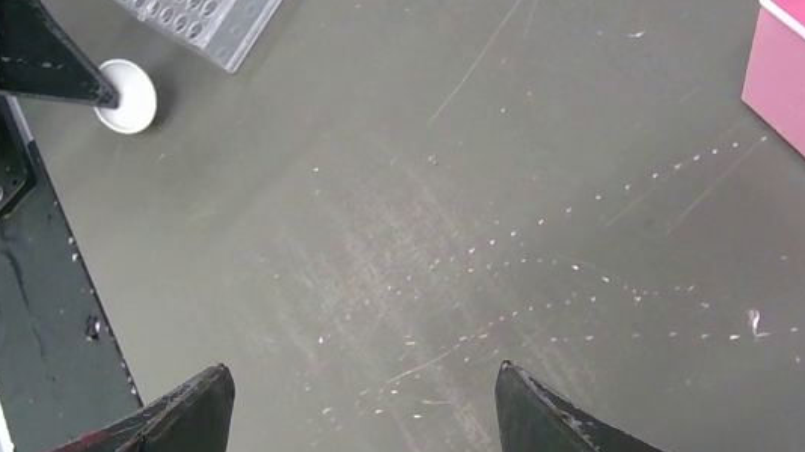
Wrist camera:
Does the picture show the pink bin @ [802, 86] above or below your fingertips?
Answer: above
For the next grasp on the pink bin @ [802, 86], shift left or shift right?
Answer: right
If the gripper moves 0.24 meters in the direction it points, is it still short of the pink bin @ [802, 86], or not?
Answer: no
